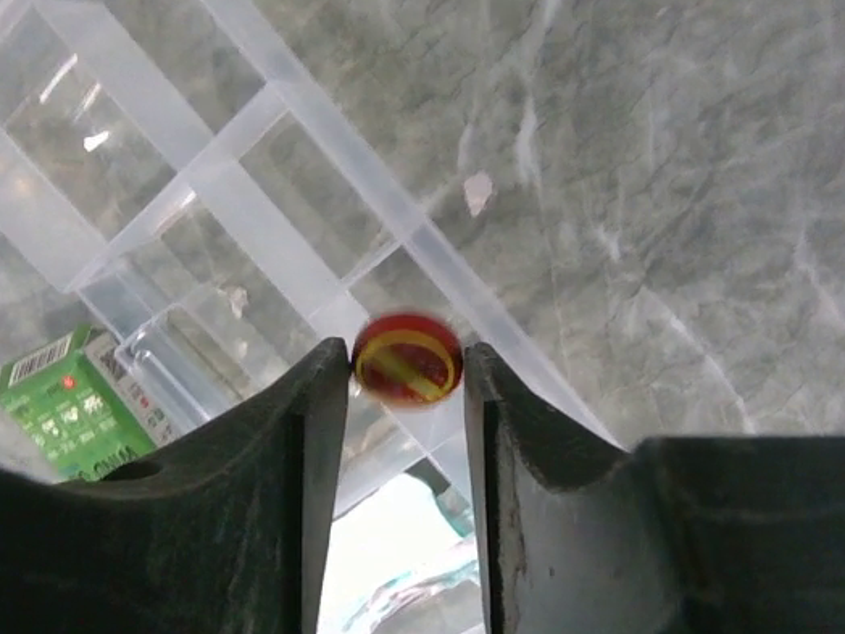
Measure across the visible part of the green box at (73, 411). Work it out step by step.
Real size ≈ 3.1 cm
Edges: (33, 439), (128, 376)
Size in pixels = √((128 − 33)² + (439 − 376)²) = 114 px
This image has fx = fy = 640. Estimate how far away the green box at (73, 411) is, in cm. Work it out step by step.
Depth = focal length × real size ÷ size in pixels = 640 × 3.1 ÷ 114 = 17.4 cm
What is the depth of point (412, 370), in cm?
14.8
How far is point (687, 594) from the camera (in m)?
0.030
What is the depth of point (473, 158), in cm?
16.3
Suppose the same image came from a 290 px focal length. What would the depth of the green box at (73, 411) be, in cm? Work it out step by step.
Depth = focal length × real size ÷ size in pixels = 290 × 3.1 ÷ 114 = 7.9 cm
